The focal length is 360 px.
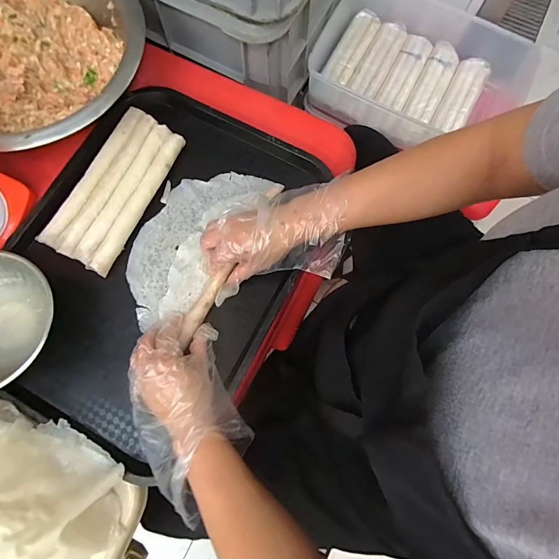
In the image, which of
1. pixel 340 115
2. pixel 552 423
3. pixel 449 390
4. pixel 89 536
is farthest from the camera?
pixel 340 115

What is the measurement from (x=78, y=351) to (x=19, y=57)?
411 mm

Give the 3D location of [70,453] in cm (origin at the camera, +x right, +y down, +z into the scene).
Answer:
(-22.5, 18.6, 38.2)

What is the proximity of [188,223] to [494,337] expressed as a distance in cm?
37.7

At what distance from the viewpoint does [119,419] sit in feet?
1.37

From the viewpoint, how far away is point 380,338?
32.3cm

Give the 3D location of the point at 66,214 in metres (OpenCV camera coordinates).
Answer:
(-0.277, -0.085, 0.453)

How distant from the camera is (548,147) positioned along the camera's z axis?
255 millimetres

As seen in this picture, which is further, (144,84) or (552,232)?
(144,84)

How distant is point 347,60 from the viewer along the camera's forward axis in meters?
0.71

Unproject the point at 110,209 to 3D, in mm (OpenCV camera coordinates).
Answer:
(-220, -91, 453)

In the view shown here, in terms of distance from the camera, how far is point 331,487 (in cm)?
42.0

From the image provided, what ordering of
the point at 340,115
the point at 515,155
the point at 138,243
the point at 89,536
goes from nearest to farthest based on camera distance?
the point at 515,155 → the point at 89,536 → the point at 138,243 → the point at 340,115

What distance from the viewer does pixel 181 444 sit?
1.124ft

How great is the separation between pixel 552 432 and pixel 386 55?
2.491 ft

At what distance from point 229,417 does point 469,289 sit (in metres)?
0.25

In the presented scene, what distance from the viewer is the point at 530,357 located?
185 mm

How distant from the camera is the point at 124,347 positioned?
0.44 meters

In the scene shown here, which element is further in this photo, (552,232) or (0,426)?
(0,426)

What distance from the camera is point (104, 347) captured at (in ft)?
1.44

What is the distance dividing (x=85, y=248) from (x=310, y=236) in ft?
0.93

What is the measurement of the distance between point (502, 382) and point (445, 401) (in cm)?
3.3

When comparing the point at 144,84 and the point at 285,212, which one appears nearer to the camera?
the point at 285,212
